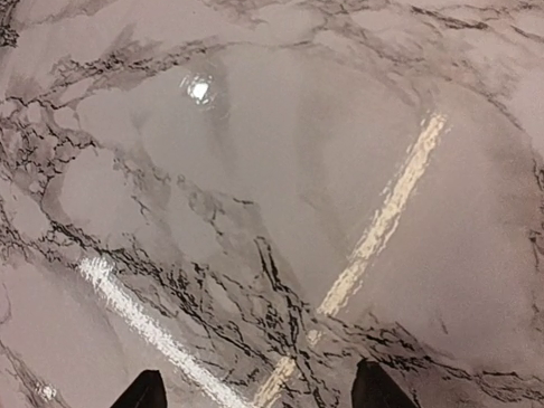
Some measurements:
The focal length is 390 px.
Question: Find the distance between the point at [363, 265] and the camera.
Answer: ~12.9 cm

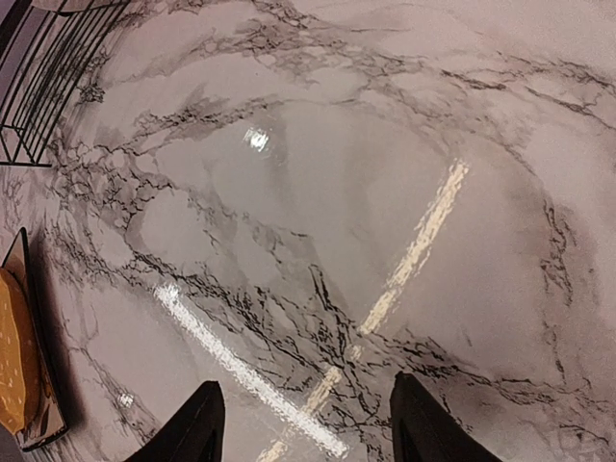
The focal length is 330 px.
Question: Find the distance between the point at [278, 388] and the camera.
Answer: ~14.4 cm

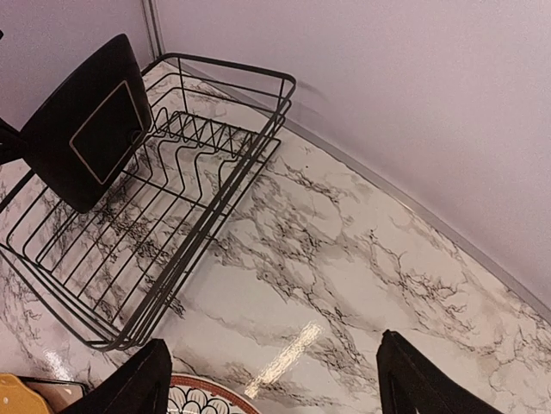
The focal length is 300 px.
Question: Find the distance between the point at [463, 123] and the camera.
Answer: ~30.2 cm

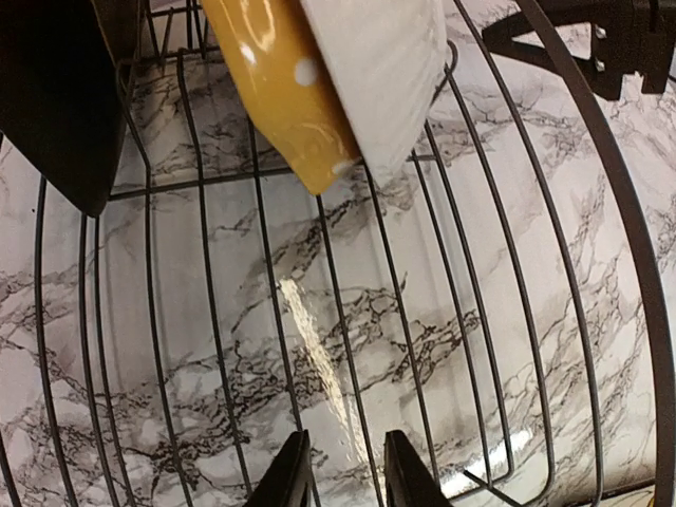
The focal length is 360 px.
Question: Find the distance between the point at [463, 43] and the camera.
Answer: ~25.8 cm

